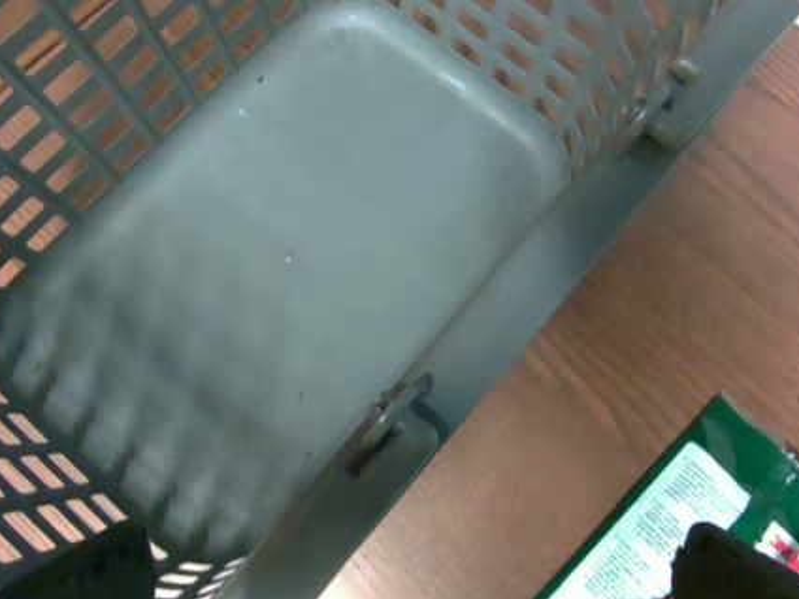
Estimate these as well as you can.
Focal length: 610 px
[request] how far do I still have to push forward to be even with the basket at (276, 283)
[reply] Around 31.5 cm
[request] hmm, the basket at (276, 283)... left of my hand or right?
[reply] Left
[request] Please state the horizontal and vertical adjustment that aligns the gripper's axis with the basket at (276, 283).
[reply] 8.9 cm to the left, 7.4 cm down
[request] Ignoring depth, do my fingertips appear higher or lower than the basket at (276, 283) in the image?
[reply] Lower
